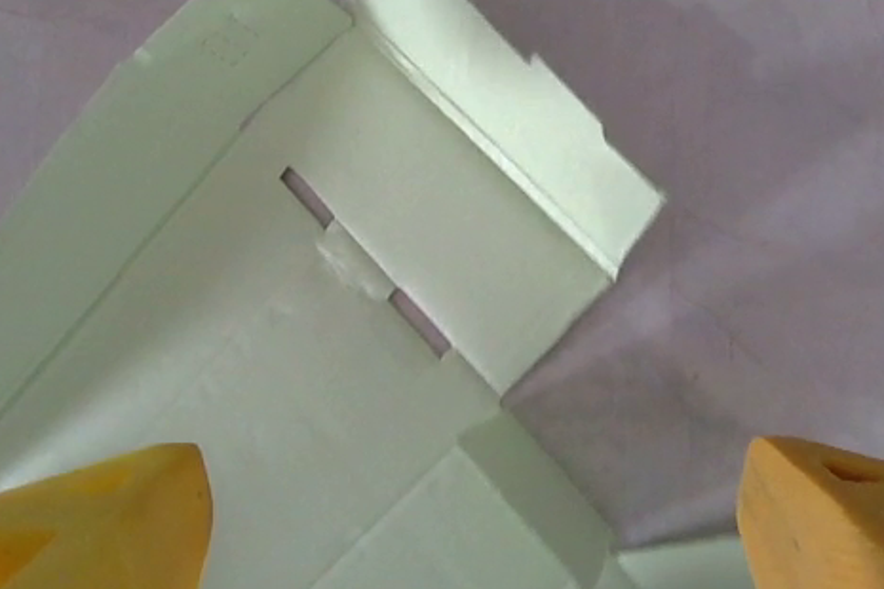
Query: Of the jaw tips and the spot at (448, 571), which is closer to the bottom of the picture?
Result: the spot at (448, 571)
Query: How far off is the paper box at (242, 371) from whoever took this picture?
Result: about 20.1 centimetres
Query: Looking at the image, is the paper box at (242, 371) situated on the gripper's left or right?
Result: left
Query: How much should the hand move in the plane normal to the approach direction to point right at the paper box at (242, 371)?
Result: 6.1 centimetres left, 5.8 centimetres down
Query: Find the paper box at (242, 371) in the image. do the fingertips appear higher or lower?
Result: lower
